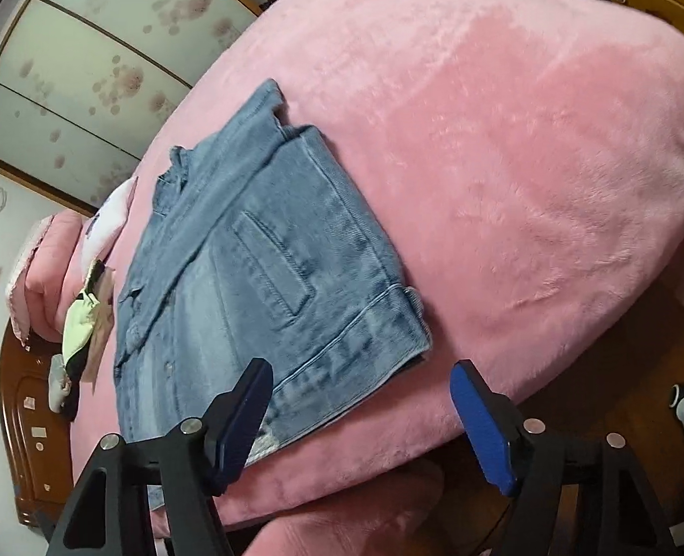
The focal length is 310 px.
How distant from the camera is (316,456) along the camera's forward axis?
21.4 cm

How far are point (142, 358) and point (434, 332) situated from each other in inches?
19.02

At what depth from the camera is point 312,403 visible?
22.4 centimetres

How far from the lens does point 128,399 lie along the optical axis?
0.428 metres

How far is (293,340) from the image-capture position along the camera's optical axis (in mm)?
258

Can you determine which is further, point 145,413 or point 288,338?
point 145,413

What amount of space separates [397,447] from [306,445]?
79mm

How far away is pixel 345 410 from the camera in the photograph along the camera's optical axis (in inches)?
8.11

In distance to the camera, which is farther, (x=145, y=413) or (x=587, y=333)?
(x=145, y=413)

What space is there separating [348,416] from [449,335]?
0.314 ft

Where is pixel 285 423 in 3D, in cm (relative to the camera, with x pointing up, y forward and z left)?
(-12.0, 23.1, 4.8)

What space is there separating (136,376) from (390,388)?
1.534ft

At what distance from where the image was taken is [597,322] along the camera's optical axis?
0.462 ft

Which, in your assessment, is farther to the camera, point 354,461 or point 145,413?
point 145,413

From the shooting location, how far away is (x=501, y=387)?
16.4cm

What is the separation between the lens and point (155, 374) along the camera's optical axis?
389mm

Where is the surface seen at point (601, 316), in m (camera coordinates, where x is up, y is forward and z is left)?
(-0.023, 0.140, -0.164)
